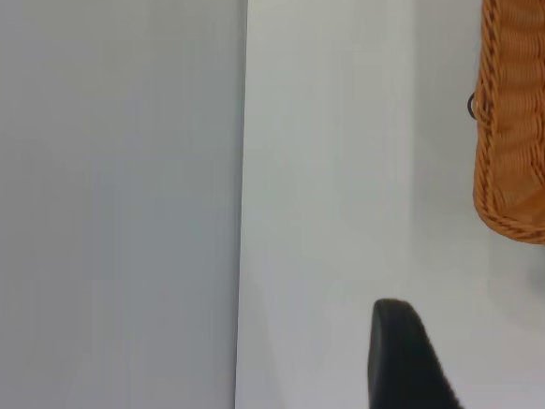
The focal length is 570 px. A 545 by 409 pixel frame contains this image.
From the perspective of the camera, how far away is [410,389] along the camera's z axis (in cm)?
9.1

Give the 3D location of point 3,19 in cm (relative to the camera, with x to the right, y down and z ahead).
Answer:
(-23.4, -16.1, 50.4)

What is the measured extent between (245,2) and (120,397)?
511mm

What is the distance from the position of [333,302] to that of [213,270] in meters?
0.164

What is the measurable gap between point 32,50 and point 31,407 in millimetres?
334

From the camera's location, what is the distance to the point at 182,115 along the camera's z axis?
0.683 m

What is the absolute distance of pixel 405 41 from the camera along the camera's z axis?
0.635 metres

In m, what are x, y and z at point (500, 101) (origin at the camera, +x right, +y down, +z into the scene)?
(0.193, -0.088, 0.494)

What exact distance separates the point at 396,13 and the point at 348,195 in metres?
0.208

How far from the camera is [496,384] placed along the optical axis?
1.954 feet

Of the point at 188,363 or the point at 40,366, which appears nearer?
the point at 40,366

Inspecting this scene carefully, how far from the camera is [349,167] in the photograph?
675mm

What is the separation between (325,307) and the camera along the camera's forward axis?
701 millimetres

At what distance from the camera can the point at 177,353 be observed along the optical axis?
0.702m

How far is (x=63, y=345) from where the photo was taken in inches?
22.42

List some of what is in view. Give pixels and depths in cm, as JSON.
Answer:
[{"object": "brown basket", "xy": [524, 120], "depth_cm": 50.3}]
